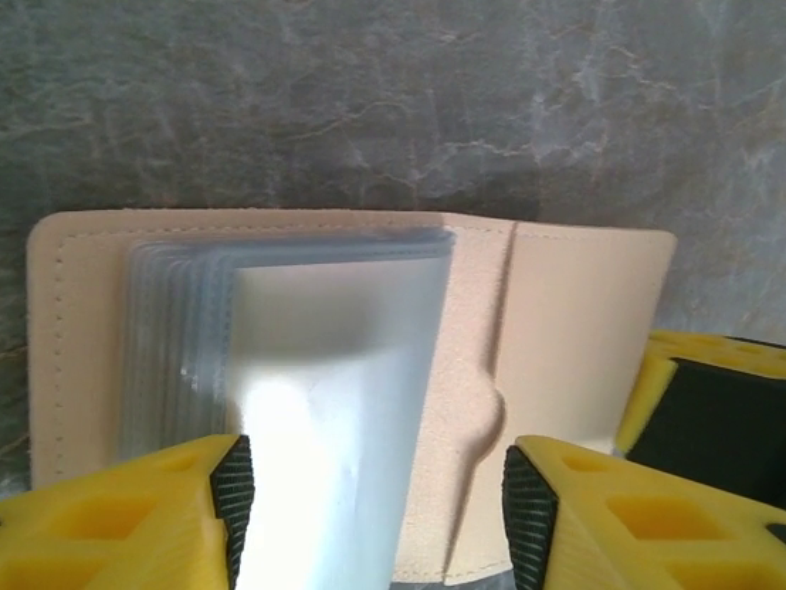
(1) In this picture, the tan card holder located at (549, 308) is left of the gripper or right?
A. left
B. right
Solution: B. right
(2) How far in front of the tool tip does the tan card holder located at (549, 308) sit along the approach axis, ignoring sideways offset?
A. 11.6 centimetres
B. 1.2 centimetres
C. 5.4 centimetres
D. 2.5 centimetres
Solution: C. 5.4 centimetres
